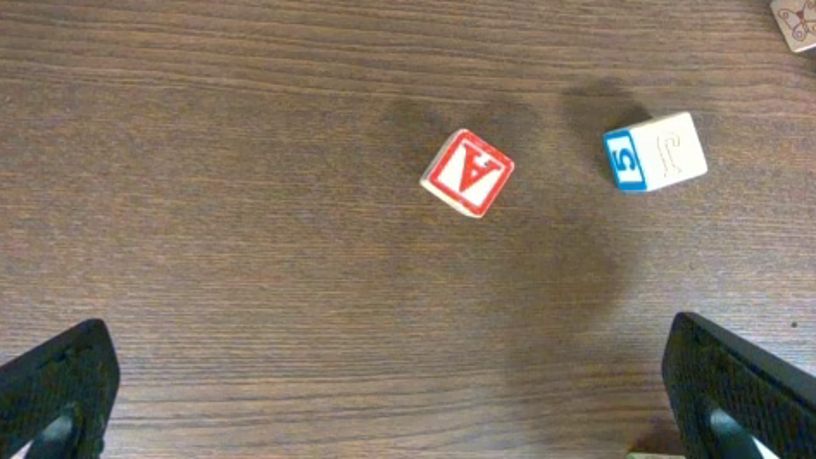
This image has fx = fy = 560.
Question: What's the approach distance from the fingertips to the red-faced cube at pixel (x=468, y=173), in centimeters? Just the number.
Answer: 15

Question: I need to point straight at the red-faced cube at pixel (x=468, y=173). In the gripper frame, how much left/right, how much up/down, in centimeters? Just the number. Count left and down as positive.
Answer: [-3, 5]

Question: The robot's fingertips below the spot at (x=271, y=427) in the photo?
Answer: no

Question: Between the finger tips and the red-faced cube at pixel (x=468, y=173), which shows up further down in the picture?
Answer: the finger tips

